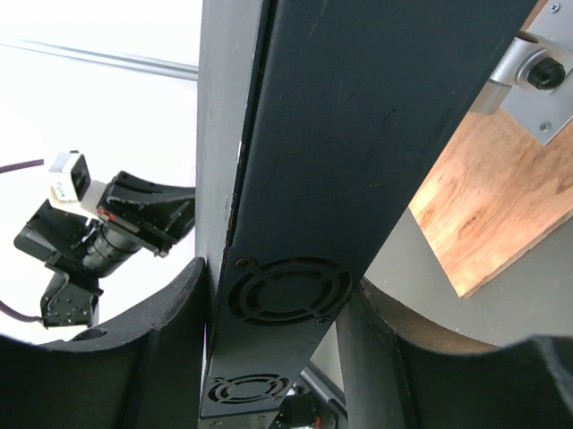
Determine whether the spot at pixel (x=507, y=205) is located at a distance greater than 60 centimetres from the camera. Yes or no? -> No
Determine whether the spot at pixel (x=161, y=48) is located at a distance greater than 70 centimetres from the camera. Yes or no? -> Yes
Determine whether the spot at pixel (x=88, y=336) is located at a distance greater than 13 centimetres from the camera. Yes or no? -> No
Determine whether the spot at pixel (x=542, y=300) is located at a distance greater than 78 centimetres from the camera. Yes or no? -> No
Determine whether the spot at pixel (x=341, y=176) is located at a distance greater than 18 centimetres from the camera. Yes or no? -> No
